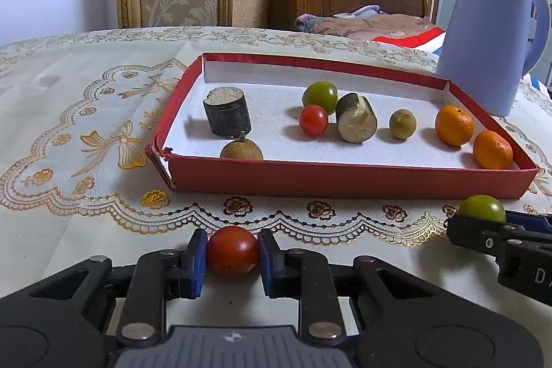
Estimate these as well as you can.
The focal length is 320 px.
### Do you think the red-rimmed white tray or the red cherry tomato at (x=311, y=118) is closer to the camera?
red-rimmed white tray

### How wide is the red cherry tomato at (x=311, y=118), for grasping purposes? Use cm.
2.5

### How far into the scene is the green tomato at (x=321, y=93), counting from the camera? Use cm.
28.2

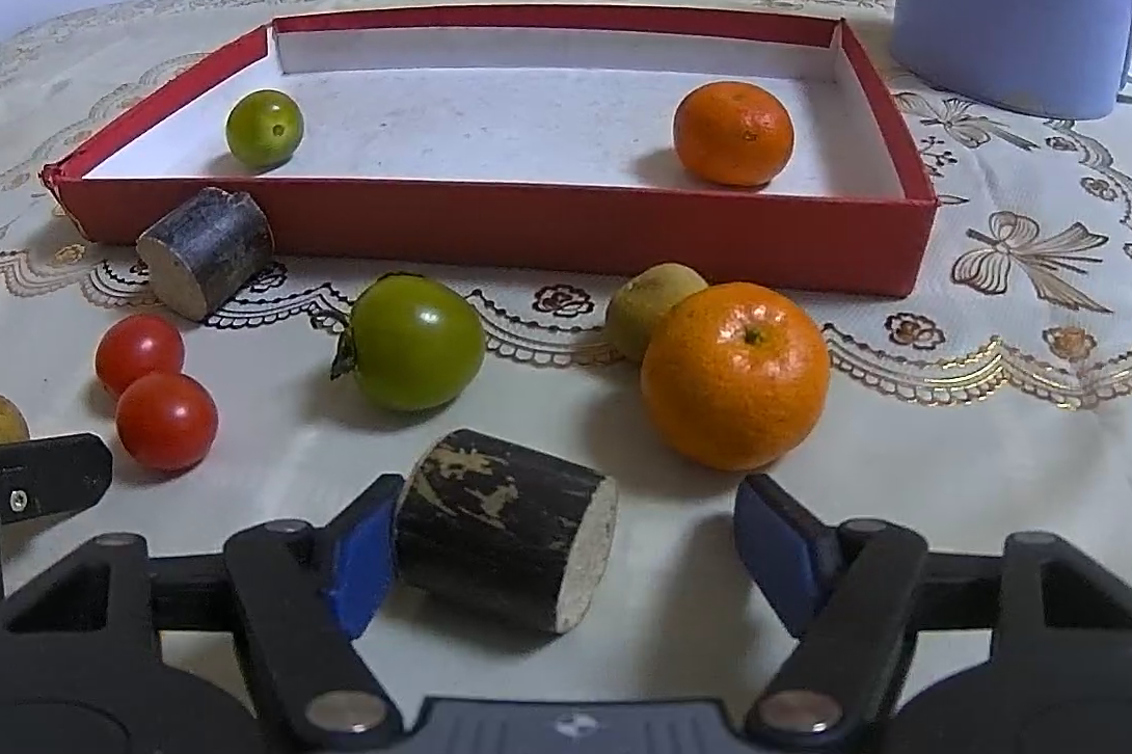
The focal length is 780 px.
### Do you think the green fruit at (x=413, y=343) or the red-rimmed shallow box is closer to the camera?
green fruit

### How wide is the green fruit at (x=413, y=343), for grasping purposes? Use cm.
3.5

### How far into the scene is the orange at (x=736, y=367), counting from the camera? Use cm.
16.4

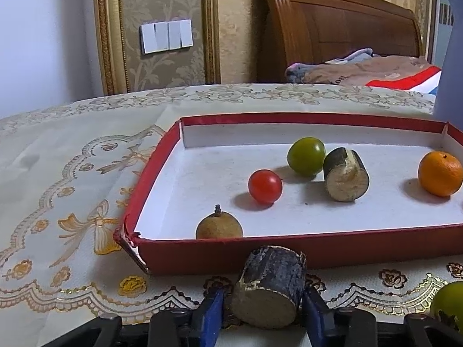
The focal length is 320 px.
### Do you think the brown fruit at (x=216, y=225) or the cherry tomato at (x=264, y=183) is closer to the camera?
brown fruit

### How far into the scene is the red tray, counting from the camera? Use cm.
30.4

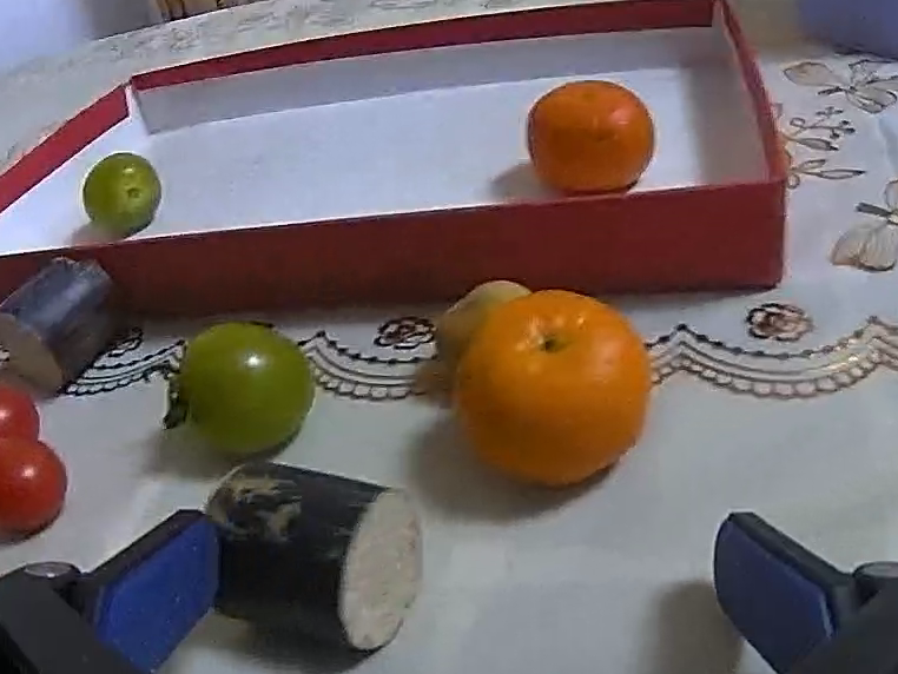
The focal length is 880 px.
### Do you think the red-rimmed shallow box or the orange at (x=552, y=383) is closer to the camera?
orange

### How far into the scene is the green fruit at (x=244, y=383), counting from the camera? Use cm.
21.2

